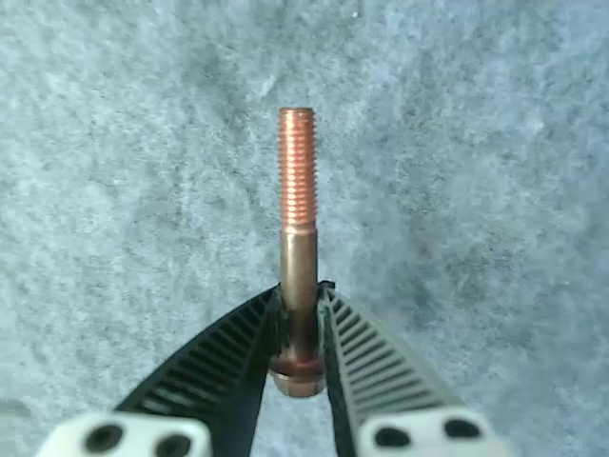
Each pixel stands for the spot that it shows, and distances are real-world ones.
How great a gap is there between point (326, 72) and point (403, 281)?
0.07m

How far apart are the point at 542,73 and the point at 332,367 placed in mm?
101

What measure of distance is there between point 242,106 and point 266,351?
75 millimetres

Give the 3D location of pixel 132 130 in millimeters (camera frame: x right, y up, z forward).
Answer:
(-57, 32, 143)

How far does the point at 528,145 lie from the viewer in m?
0.13

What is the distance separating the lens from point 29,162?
0.15 meters

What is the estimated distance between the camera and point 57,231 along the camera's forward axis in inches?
6.36

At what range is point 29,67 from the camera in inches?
5.47

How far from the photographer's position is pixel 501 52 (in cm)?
12.3

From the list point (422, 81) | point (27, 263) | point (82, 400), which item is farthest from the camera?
point (82, 400)

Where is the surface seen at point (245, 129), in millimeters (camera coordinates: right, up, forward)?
(-19, 31, 139)

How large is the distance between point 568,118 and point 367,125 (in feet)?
0.19

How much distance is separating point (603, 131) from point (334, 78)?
0.08m

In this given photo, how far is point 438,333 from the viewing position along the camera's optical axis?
0.522 ft

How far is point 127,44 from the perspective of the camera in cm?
13.3

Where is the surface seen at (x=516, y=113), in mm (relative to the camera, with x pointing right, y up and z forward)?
(63, 34, 128)

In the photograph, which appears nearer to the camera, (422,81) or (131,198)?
(422,81)

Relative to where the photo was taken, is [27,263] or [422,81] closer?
[422,81]

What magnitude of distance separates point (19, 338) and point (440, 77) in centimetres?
19.5

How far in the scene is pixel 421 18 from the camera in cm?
12.2

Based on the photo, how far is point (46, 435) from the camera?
20.7 cm

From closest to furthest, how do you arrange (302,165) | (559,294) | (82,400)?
(302,165)
(559,294)
(82,400)
